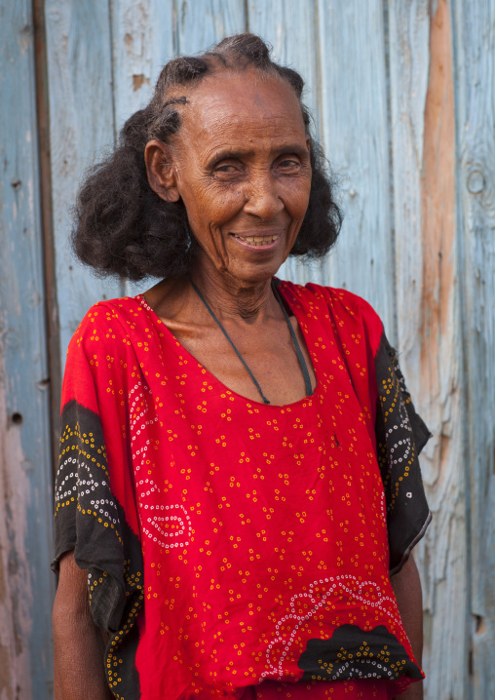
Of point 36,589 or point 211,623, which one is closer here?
point 211,623

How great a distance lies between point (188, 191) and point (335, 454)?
71cm

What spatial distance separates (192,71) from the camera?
1.59 m

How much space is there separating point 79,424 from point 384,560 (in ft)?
2.56

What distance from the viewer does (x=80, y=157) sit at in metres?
2.31

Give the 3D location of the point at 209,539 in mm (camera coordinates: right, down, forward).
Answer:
(-79, 398, 1458)

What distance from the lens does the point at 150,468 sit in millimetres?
1482

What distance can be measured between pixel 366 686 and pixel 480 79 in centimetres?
198

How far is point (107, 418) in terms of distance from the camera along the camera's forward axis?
4.90ft

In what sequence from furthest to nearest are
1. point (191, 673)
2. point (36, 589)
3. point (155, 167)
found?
point (36, 589)
point (155, 167)
point (191, 673)

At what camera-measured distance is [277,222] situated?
63.2 inches

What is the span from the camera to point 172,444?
1506mm

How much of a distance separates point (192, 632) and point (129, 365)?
1.91 feet

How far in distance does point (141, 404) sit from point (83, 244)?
522 mm

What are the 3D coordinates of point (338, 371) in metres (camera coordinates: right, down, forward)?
(0.23, 0.06, 1.75)

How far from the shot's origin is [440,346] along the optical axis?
2480 millimetres

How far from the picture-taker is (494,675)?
2.50 m

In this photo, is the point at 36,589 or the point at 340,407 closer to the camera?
the point at 340,407

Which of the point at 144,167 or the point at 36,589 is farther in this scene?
the point at 36,589

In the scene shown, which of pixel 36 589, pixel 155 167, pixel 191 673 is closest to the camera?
pixel 191 673

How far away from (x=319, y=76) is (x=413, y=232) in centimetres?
63

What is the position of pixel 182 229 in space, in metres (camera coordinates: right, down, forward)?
(-0.16, -0.30, 1.74)

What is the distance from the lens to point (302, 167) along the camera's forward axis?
166 cm
